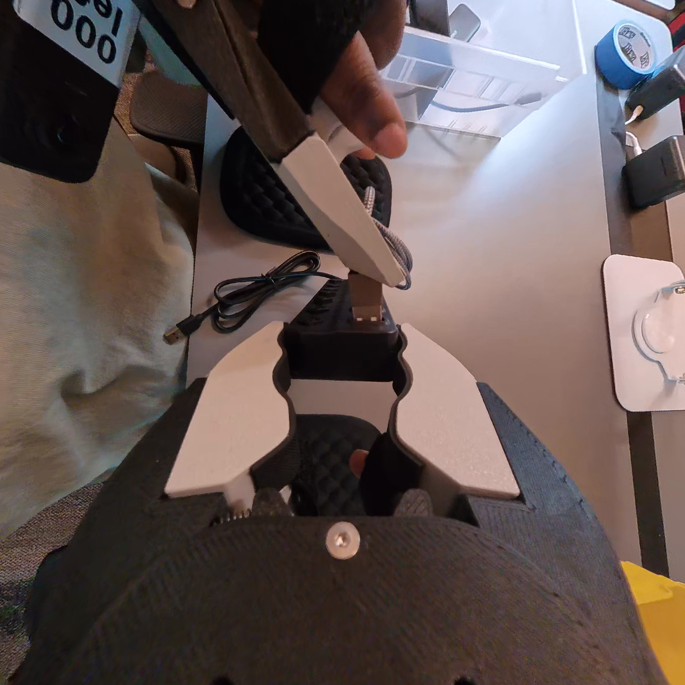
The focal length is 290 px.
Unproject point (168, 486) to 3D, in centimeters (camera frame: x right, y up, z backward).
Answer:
(-3.7, -3.1, -6.2)

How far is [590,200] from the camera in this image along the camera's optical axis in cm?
42.8

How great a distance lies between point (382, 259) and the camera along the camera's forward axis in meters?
0.10

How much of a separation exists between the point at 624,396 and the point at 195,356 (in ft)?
1.80

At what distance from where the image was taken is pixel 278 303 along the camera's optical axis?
0.30m

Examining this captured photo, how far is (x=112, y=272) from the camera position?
22.8 centimetres

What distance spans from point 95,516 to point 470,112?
19.01 inches

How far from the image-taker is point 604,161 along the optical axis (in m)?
0.44

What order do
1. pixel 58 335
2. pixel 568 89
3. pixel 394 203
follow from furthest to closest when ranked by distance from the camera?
pixel 568 89, pixel 394 203, pixel 58 335

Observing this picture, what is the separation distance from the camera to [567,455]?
36.9 centimetres

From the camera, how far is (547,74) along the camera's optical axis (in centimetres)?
30.2

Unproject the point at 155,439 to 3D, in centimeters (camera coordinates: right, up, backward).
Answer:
(-4.7, -2.4, -7.2)

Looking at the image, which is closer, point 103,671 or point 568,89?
point 103,671

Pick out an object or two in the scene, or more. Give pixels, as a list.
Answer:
- spare cable (255, 292)

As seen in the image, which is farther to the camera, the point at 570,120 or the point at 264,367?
the point at 570,120

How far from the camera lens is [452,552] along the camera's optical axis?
0.05m

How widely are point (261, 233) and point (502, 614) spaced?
0.32m

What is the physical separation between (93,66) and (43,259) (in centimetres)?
12.3
